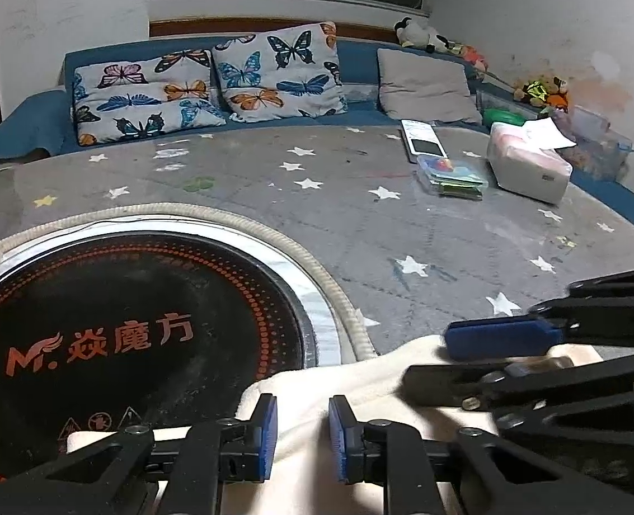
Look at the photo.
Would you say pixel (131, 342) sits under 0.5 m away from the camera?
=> yep
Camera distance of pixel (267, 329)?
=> 23.0 cm
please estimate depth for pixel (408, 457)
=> 8.7 cm
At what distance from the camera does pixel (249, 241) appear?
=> 30.4 cm
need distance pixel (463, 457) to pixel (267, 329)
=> 16.0 cm
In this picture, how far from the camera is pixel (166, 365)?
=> 19.9 cm
